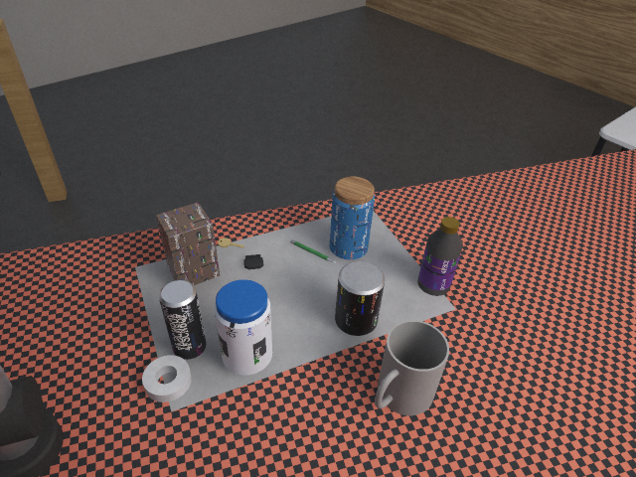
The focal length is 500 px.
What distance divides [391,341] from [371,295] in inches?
3.13

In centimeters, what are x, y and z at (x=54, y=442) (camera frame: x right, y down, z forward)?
(-34.7, 26.9, 65.8)

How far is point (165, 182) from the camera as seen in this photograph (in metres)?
2.50

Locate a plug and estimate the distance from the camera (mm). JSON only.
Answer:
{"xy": [253, 261], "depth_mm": 951}

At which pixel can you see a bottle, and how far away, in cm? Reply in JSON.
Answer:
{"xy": [440, 258], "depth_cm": 85.5}

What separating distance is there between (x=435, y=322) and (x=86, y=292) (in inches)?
24.41

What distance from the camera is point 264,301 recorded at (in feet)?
2.32

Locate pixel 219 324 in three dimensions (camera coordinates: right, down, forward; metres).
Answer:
(-0.141, 0.122, 0.712)

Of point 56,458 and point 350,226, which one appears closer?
point 56,458

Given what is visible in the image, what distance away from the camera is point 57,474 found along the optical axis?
0.66 m

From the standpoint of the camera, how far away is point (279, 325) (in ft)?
2.80

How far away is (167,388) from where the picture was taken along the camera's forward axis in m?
0.73

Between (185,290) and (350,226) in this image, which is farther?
(350,226)

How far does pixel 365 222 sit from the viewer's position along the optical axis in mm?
916

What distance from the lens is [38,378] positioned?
0.76 metres

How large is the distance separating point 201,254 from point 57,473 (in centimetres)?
38.2

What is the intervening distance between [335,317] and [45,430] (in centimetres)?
45.2

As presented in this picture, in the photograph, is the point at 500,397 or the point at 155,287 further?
the point at 155,287

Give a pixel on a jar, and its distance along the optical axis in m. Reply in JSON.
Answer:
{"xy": [351, 218], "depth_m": 0.901}

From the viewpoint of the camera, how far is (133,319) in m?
0.85
